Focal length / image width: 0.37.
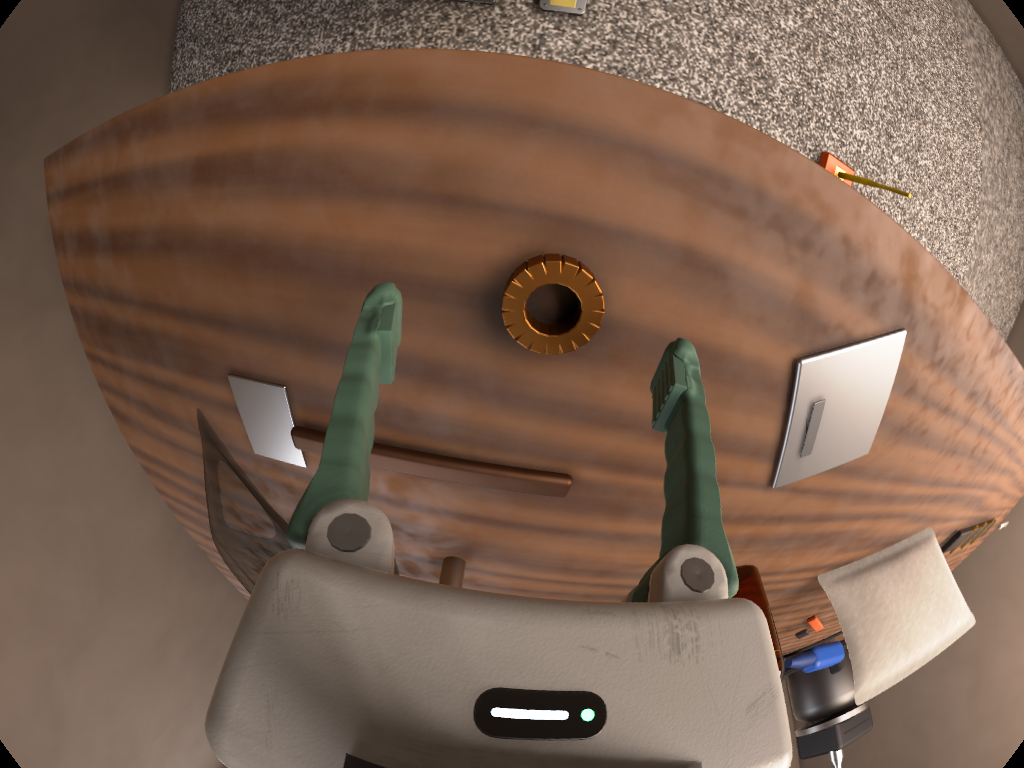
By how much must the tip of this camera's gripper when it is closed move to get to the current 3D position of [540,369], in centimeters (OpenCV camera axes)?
(0.7, 1.4, 4.6)

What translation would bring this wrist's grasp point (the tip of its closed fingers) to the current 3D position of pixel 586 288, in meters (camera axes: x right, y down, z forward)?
(0.026, -0.024, 0.001)

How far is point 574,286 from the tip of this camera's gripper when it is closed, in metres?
0.03

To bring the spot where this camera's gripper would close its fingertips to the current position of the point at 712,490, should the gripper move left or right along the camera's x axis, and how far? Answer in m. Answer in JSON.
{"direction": "right", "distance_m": 0.048}

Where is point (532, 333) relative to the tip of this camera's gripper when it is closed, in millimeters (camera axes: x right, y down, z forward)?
(0, -4, 17)

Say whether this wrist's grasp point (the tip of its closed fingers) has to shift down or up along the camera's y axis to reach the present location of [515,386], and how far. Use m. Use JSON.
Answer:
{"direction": "down", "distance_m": 0.024}

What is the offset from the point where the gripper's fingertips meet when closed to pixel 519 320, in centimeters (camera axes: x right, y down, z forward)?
(-0.6, -1.0, 1.4)

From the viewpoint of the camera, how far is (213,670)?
1124 millimetres

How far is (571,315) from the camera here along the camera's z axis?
7.88 inches

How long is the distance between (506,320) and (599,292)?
4.9 centimetres

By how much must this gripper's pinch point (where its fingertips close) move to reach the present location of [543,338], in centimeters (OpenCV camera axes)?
(0.6, -0.1, 1.9)

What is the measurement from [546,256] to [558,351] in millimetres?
51

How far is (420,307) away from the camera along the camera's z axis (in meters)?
0.20

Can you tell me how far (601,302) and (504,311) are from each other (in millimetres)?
49

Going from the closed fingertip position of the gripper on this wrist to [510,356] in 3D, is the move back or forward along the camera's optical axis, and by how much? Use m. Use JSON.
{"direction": "forward", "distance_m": 0.043}

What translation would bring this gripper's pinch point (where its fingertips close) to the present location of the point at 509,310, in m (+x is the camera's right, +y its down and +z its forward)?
(-0.011, -0.015, 0.011)

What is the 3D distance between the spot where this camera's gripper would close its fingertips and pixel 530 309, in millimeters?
31

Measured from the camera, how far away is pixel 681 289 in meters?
0.19

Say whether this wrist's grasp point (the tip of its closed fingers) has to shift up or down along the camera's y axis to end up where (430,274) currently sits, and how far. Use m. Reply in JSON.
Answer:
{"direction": "up", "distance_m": 0.036}

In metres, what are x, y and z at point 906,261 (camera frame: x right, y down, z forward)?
(0.276, -0.086, 0.148)
